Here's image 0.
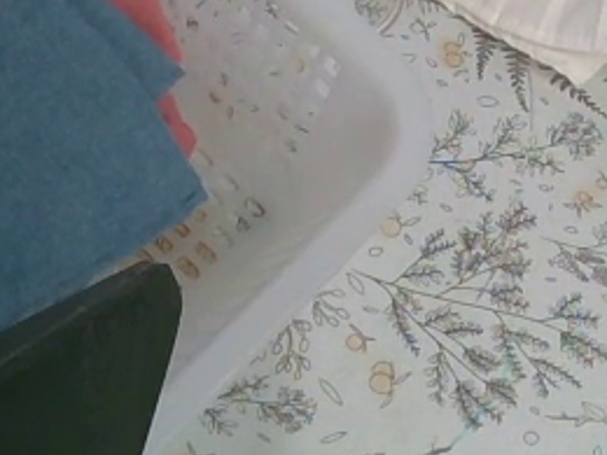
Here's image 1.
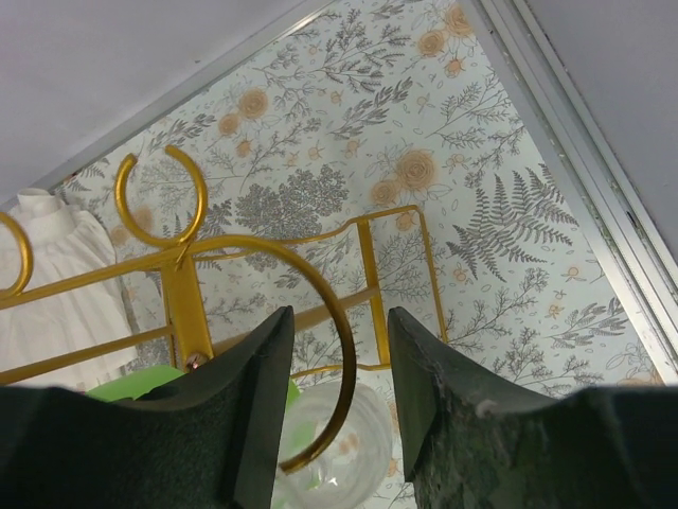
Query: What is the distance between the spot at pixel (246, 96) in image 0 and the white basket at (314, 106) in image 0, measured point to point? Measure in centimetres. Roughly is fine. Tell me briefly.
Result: roughly 4 cm
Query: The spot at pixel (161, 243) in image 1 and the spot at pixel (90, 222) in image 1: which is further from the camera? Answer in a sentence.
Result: The farther one is the spot at pixel (90, 222) in image 1.
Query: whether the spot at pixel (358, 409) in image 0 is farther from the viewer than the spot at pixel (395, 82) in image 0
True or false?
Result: True
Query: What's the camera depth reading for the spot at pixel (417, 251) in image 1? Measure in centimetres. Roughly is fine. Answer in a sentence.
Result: I'd estimate 45 cm.
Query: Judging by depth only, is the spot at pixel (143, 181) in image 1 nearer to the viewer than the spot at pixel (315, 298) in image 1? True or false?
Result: False
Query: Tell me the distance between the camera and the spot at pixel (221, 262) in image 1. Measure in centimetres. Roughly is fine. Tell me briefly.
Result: Around 51 cm.
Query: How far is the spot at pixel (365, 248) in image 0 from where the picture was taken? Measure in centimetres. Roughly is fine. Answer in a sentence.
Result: That's 41 cm.
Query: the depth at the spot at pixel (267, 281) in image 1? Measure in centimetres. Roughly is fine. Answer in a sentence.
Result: The camera is 50 cm from the spot at pixel (267, 281) in image 1.
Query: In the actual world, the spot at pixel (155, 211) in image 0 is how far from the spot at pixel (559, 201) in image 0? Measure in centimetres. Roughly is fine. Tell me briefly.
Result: 20 cm
